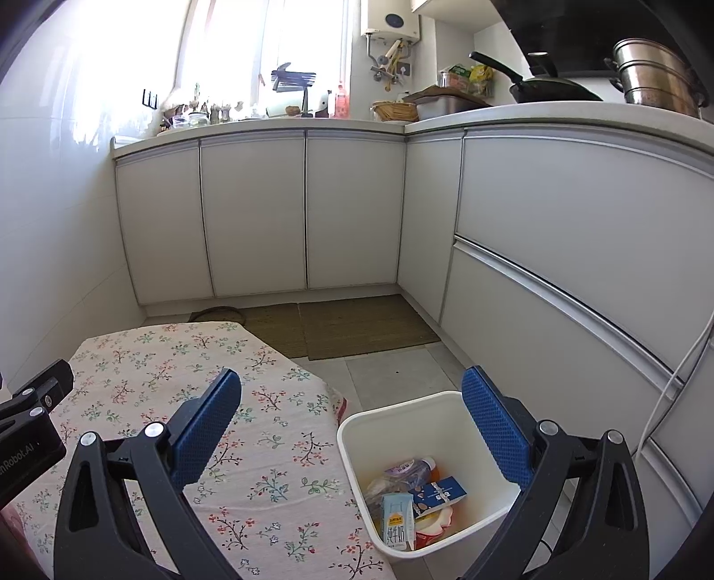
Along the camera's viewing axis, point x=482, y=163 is 59cm out.
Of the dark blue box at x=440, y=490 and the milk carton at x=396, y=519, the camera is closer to the milk carton.
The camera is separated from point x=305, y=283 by 113cm.
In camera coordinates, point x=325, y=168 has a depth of 94cm.
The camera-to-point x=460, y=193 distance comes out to 70cm.
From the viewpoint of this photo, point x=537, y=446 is 6cm away.
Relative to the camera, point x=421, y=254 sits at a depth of 98cm.
